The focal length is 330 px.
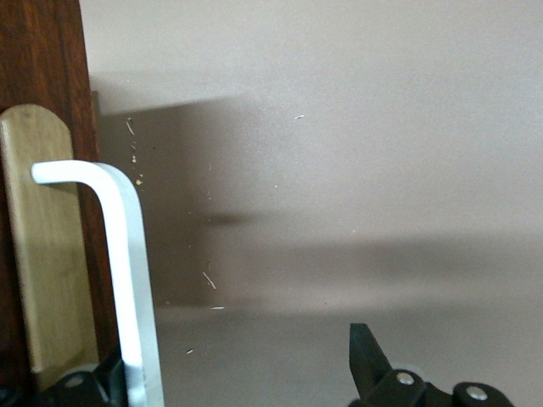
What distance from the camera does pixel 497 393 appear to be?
94 mm

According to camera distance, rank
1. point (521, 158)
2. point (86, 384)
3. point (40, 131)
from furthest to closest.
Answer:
point (521, 158)
point (40, 131)
point (86, 384)

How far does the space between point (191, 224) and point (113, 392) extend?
16.5 centimetres

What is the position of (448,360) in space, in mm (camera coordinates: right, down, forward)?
(134, 118, 250)

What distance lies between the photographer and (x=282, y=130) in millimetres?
253

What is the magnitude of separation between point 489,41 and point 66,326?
0.298 m

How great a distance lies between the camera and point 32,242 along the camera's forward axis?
0.121m

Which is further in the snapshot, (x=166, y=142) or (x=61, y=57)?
(x=166, y=142)

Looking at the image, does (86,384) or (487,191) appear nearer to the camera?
(86,384)

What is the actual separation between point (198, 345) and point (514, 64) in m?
0.320

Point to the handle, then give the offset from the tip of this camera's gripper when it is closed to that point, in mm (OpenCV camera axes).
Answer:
[118,280], offset (-44, -37, -50)

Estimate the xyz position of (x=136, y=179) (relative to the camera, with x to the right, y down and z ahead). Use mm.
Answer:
(-115, -23, 273)

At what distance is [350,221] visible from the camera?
252 millimetres

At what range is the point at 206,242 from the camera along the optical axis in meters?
0.270

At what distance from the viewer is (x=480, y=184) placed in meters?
0.235

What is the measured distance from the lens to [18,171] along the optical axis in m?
0.119

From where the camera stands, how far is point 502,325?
9.48 inches

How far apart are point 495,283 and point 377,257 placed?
8.6 centimetres
